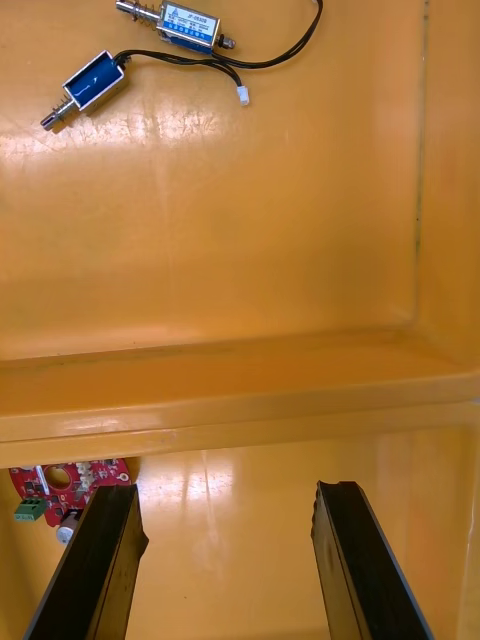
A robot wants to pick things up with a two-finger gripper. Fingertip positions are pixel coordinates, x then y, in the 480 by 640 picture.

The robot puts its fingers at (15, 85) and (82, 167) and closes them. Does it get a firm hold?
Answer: Yes

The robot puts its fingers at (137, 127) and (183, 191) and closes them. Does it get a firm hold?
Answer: No

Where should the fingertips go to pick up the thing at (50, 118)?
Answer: [[69, 59], [115, 123]]

